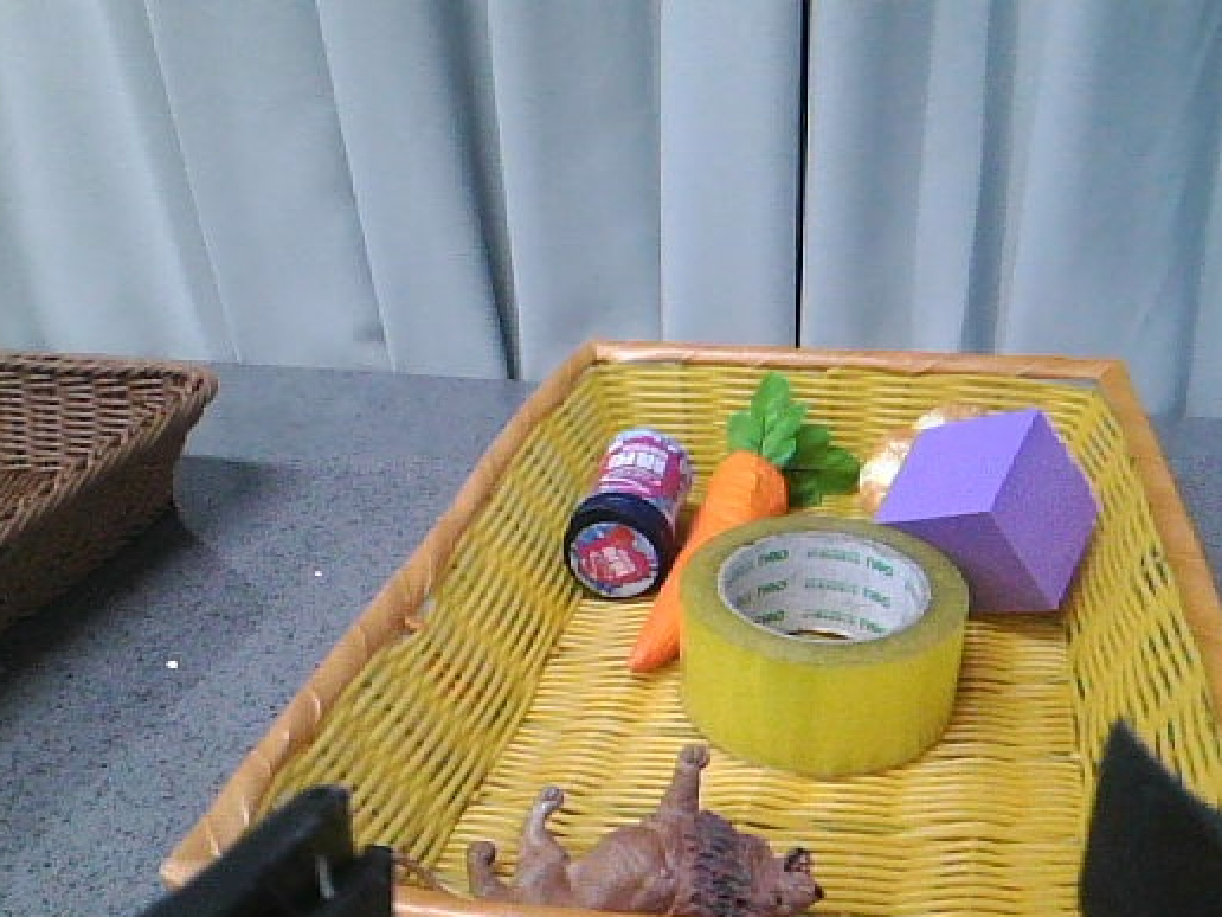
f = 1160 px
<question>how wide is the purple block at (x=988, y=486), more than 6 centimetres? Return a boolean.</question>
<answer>true</answer>
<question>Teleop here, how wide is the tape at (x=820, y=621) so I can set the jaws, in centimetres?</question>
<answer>approximately 10 centimetres</answer>
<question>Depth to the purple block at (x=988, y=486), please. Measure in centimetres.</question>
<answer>approximately 46 centimetres</answer>
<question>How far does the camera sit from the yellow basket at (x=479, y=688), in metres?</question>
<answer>approximately 0.45 metres</answer>
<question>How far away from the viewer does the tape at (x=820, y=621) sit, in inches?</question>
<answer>approximately 20 inches</answer>
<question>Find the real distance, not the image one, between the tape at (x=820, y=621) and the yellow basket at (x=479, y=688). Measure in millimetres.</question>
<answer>approximately 146 millimetres</answer>
